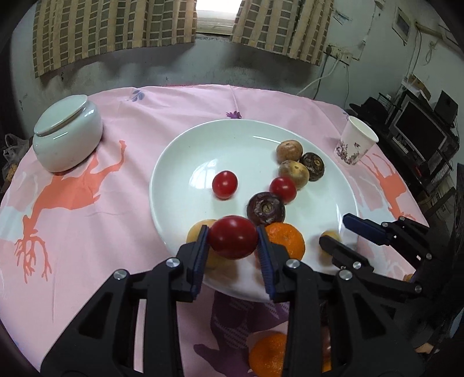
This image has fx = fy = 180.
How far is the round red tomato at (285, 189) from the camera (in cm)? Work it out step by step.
True span ≈ 3.3 cm
Endpoints: (273, 179), (295, 197)
Span in pixels = √((295 - 273)² + (197 - 179)²) = 28 px
Depth = focal length · true span / span in pixels = 180 · 3.3 / 28 = 21.2 cm
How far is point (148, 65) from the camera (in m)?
0.652
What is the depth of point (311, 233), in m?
0.191
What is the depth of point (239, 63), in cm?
74.7
